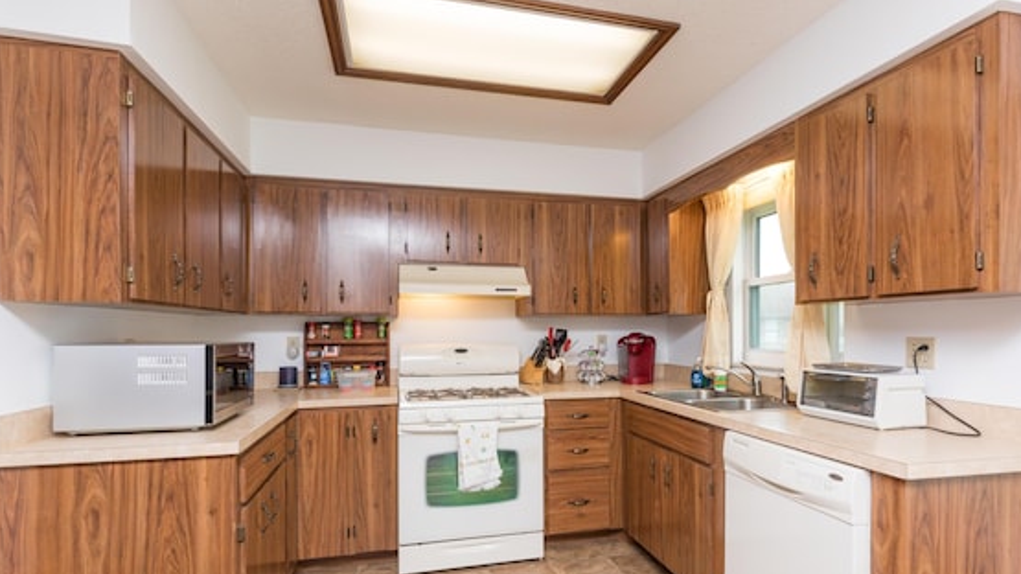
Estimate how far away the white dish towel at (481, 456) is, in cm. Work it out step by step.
Edges: (478, 421), (480, 491)
True size: about 37.1 cm
Size in the image = sqrt((480 - 478)^2 + (491 - 421)^2) = 70 px
Focal length: about 520 px
Distance = focal length * true size / size in the image = 520 * 37.1 / 70 = 275.6 cm
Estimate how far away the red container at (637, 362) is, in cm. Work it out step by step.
Edges: (637, 331), (637, 385)
True size: about 35.8 cm
Size in the image = 385 - 331 = 54 px
Distance = focal length * true size / size in the image = 520 * 35.8 / 54 = 344.7 cm
